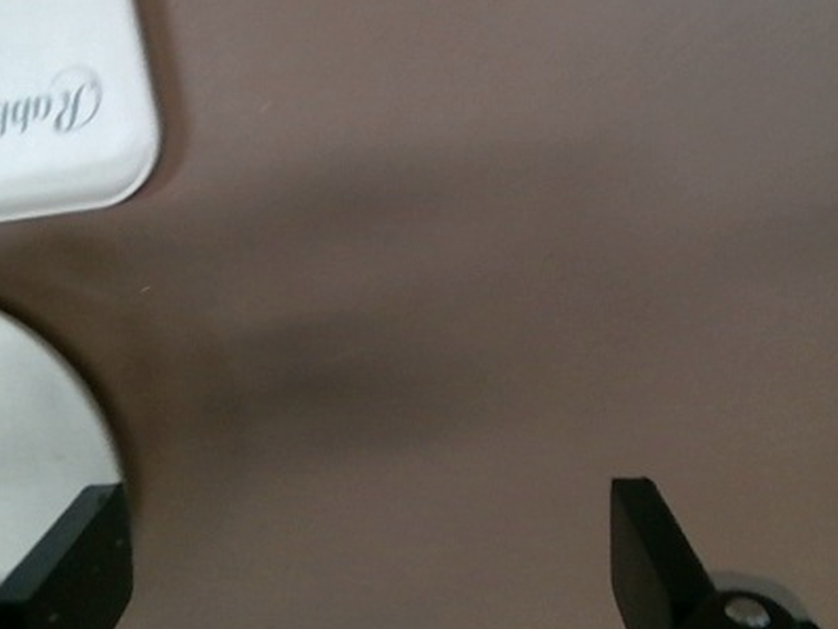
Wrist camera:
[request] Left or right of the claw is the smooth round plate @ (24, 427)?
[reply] Left
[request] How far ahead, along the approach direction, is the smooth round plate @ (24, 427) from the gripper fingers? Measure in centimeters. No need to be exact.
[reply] 22 cm
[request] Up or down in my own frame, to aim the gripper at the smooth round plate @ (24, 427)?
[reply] Down
